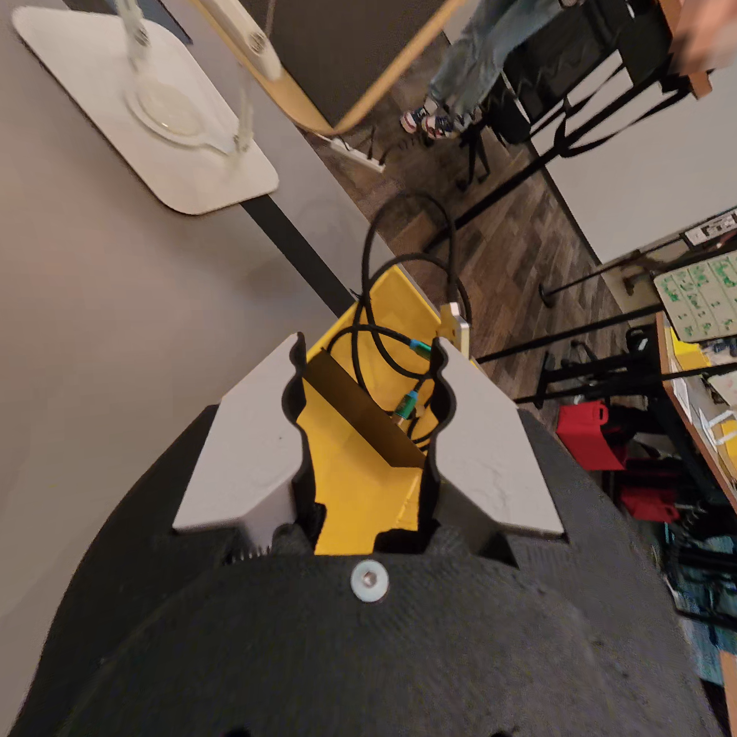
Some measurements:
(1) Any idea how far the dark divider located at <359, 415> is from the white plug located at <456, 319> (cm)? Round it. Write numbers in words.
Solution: sixteen centimetres
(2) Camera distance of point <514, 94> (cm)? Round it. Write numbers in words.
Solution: two hundred three centimetres
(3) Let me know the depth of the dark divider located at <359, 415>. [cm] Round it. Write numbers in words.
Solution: thirty-seven centimetres
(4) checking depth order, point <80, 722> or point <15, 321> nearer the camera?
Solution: point <80, 722>
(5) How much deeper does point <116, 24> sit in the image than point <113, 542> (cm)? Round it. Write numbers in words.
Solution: twenty-nine centimetres
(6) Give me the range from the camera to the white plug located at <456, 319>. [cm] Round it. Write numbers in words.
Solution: thirty-one centimetres
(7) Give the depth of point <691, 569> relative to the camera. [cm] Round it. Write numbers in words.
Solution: two hundred eighty-nine centimetres
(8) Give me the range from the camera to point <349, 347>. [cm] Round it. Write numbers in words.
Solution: forty-three centimetres
